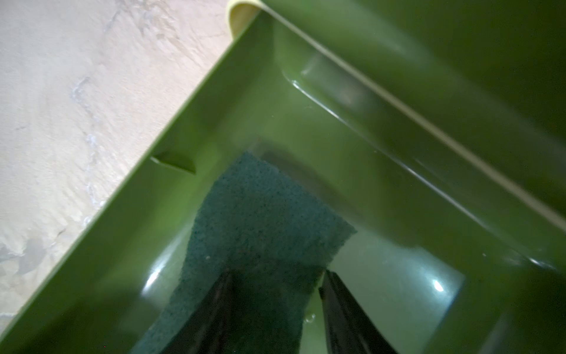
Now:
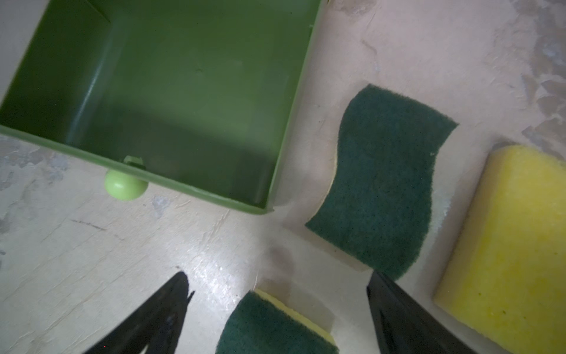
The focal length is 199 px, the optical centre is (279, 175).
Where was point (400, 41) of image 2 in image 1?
out of view
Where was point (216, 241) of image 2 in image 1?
out of view
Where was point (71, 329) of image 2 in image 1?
out of view
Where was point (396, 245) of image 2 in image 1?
moved
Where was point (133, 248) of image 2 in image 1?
out of view
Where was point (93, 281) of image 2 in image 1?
out of view
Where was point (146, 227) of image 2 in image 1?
out of view
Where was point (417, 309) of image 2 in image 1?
on the gripper
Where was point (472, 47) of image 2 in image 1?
out of view
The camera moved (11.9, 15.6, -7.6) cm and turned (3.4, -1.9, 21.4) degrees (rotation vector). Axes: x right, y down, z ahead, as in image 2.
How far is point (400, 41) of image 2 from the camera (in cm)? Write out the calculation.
Match in image 1: out of view, so can't triangulate
Depth ≈ 17.6 cm
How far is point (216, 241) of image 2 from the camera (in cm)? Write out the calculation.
Match in image 1: out of view, so can't triangulate
Depth ≈ 15.9 cm
